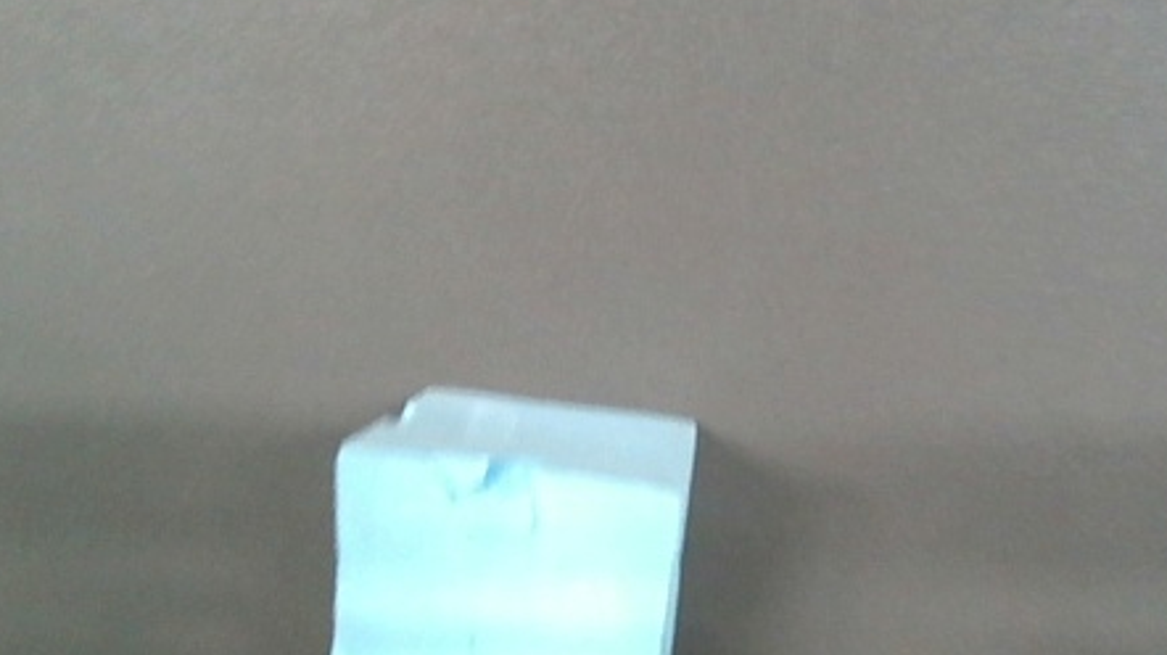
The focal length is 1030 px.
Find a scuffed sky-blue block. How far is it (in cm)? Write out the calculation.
Location: (508, 526)
Opposite edges: (340, 571), (675, 611)
Size in the image = sqrt((675 - 340)**2 + (611 - 571)**2) = 337 px
True size ~ 6.0 cm
Distance from the camera = focal length * true size / size in the image = 1030 * 6.0 / 337 = 18.3 cm
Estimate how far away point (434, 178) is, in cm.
22.2
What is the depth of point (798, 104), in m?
0.217
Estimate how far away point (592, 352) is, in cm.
22.7
